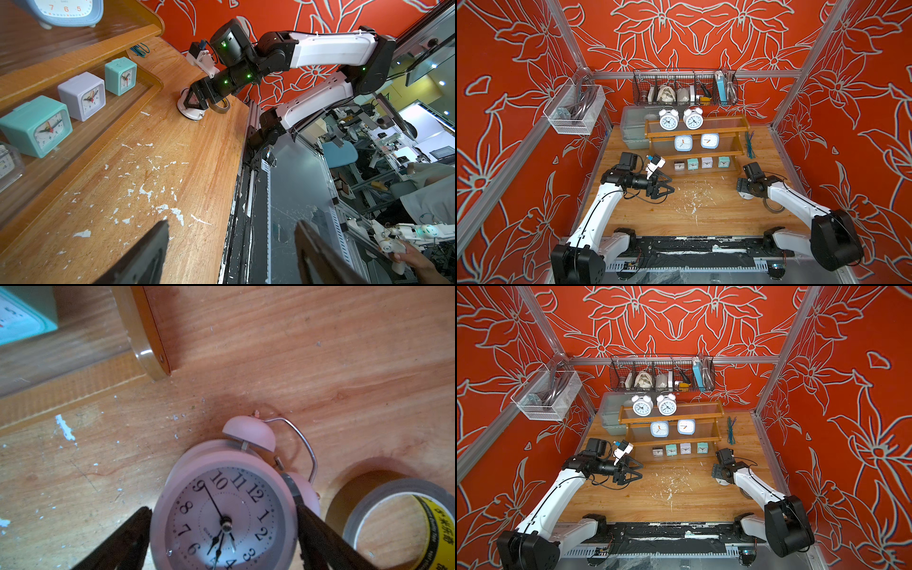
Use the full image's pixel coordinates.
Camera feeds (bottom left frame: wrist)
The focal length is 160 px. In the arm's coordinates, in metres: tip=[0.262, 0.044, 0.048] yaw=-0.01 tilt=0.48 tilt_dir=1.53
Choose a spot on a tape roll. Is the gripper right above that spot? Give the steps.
Tape roll: at (384, 490)
Spot straight below the gripper: (223, 515)
Gap right in the image ≈ 0.120 m
Gap up in the image ≈ 0.006 m
Image right, in the arm's axes = (cos(yaw), sin(yaw)) = (cos(-0.01), sin(-0.01)) = (1.000, -0.010)
Image up, in the arm's axes = (-sin(yaw), cos(yaw)) = (0.010, 1.000)
Move = gap right * image right + gap up * image up = 0.120 * (1.000, -0.010) + 0.006 * (0.010, 1.000) = (0.120, 0.005) m
Target = tip + move = (0.262, 0.044) + (0.120, 0.005) = (0.382, 0.049) m
Distance to move = sqrt(0.120^2 + 0.005^2) = 0.120 m
Lined up (within 0.02 m)? 0.120 >= 0.02, so no
